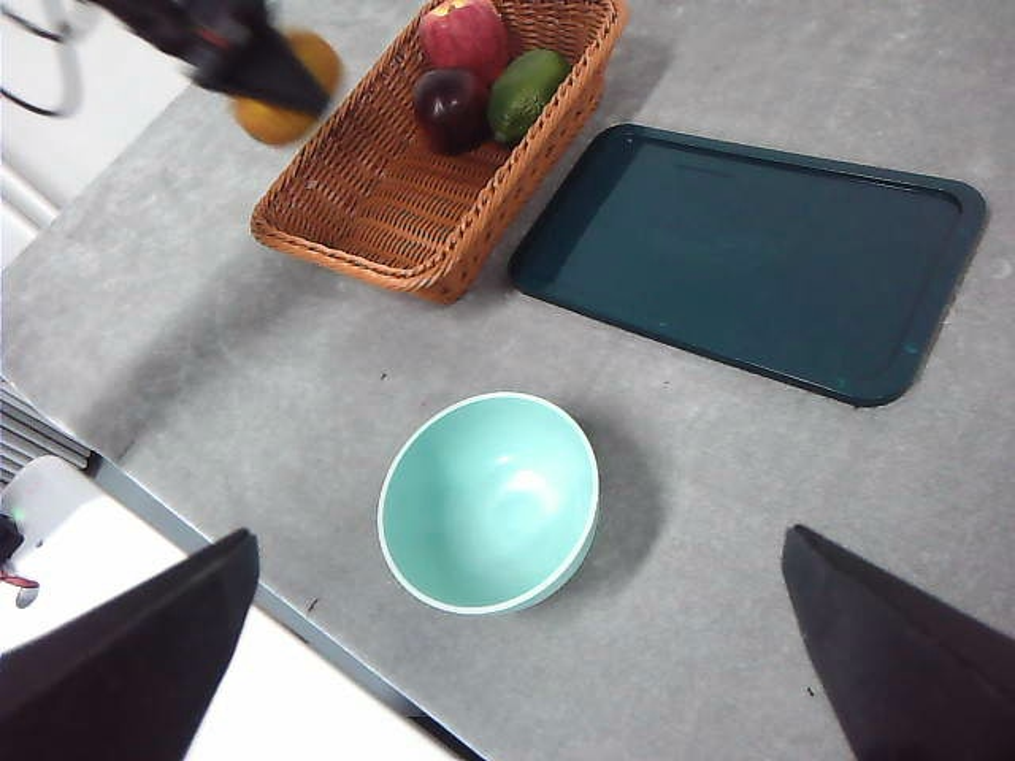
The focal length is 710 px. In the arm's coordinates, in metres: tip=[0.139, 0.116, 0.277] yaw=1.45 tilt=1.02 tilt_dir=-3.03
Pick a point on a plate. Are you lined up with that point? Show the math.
Plate: at (746, 262)
Where the gripper would land, going straight down: (715, 759)
Offset right in the picture ≈ 0.060 m
Offset up in the picture ≈ 0.274 m
Picture right, in the arm's axes = (cos(yaw), sin(yaw)) = (cos(1.45), sin(1.45)) = (0.121, 0.993)
Picture up, in the arm's axes = (-sin(yaw), cos(yaw)) = (-0.993, 0.121)
Move = offset right × picture right + offset up × picture up = 0.060 × (0.121, 0.993) + 0.274 × (-0.993, 0.121) = (-0.265, 0.093) m
New position = tip + move = (0.139, 0.116) + (-0.265, 0.093) = (-0.126, 0.209) m
Distance to move = √((-0.265)² + 0.093²) = 0.281 m
Lined up (within 0.02 m)? 0.281 ≥ 0.02, so no
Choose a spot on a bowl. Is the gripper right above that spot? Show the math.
Bowl: at (489, 501)
Where the gripper would land, going straight down: (715, 759)
Offset right in the picture ≈ -0.109 m
Offset up in the picture ≈ 0.136 m
Picture right, in the arm's axes = (cos(yaw), sin(yaw)) = (cos(1.45), sin(1.45)) = (0.121, 0.993)
Picture up, in the arm's axes = (-sin(yaw), cos(yaw)) = (-0.993, 0.121)
Move = offset right × picture right + offset up × picture up = -0.109 × (0.121, 0.993) + 0.136 × (-0.993, 0.121) = (-0.148, -0.092) m
New position = tip + move = (0.139, 0.116) + (-0.148, -0.092) = (-0.009, 0.024) m
Distance to move = √((-0.148)² + (-0.092)²) = 0.174 m
Lined up (within 0.02 m)? 0.174 ≥ 0.02, so no
